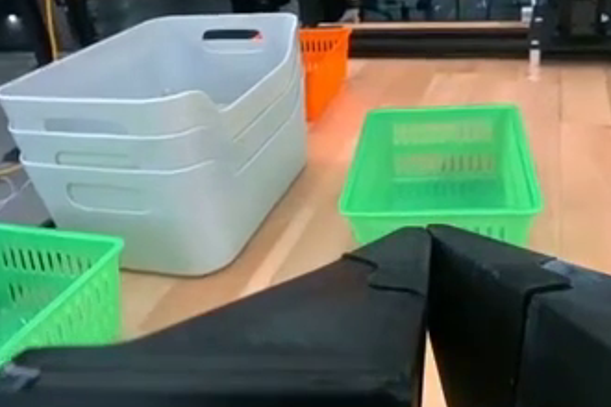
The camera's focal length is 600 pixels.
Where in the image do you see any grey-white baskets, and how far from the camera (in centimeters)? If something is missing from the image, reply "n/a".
column 174, row 130, 34 centimeters

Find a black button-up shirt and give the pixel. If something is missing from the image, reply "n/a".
n/a

